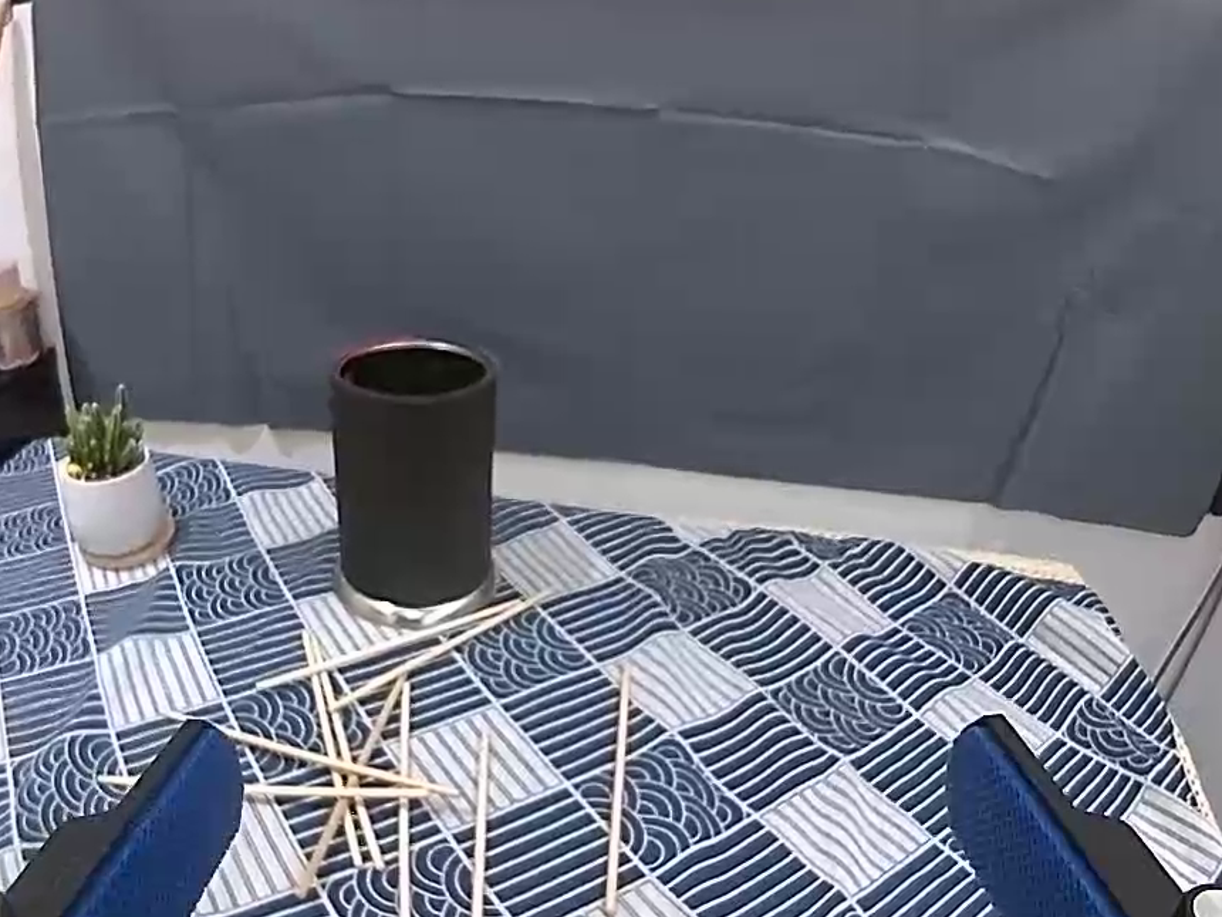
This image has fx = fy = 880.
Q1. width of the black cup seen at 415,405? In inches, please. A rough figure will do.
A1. Around 4 in, I'd say.

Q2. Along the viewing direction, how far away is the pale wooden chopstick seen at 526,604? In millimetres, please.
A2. The pale wooden chopstick seen at 526,604 sits about 600 mm away.

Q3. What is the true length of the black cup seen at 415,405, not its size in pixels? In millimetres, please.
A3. It measures roughly 191 mm.

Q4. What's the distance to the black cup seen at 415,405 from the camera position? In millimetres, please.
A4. It's about 503 mm away.

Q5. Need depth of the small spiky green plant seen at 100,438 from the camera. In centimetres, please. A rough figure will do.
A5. It's about 56 cm away.

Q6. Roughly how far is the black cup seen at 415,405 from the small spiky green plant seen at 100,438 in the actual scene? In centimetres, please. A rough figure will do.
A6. roughly 26 cm

